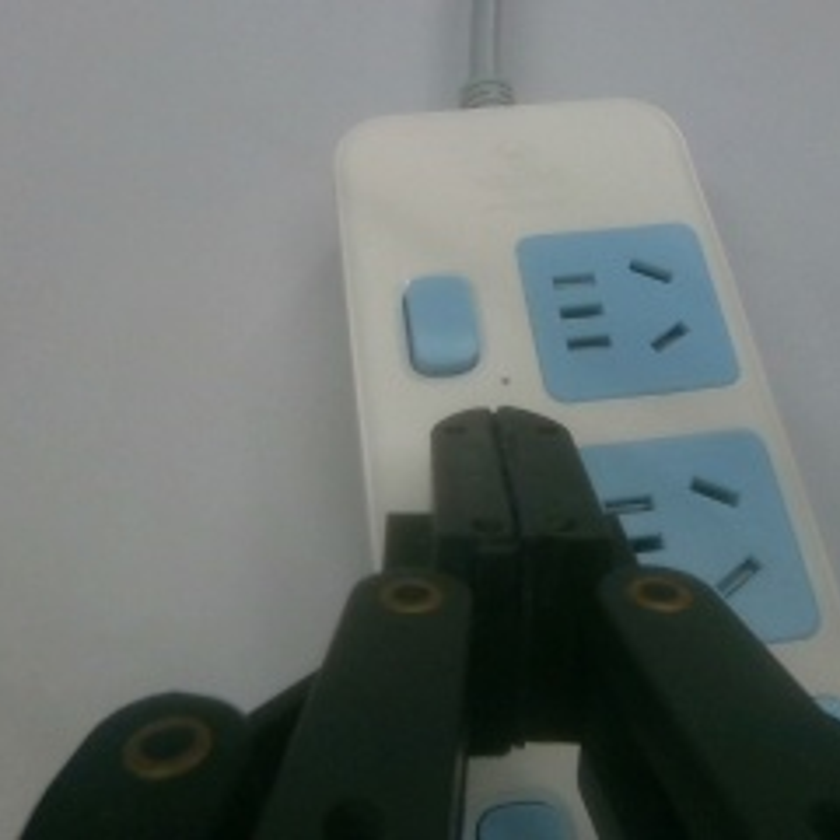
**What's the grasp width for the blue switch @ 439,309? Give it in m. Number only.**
0.012

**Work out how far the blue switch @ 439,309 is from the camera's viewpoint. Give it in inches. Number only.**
5.3

